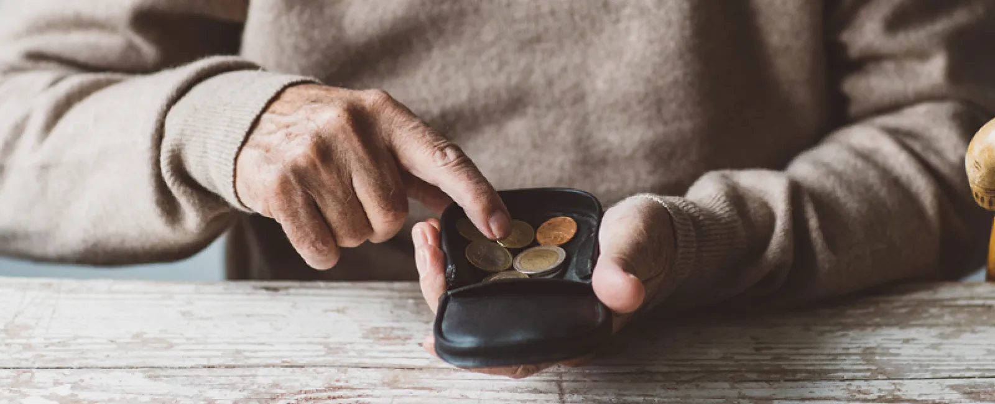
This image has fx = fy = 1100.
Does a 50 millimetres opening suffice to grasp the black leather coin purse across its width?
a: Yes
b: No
b
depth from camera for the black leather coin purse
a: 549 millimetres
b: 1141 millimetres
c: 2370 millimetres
a
